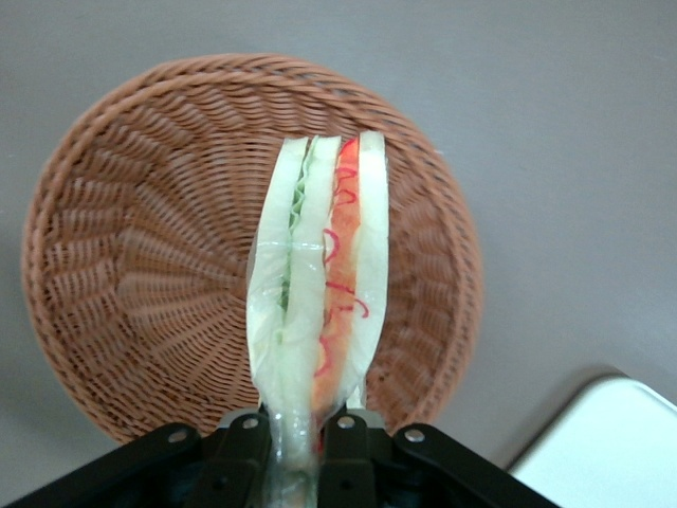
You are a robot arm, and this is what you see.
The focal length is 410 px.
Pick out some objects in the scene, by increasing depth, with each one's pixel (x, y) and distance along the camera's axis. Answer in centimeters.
brown wicker basket: [141, 227], 29.4 cm
white rectangular object: [615, 446], 34.3 cm

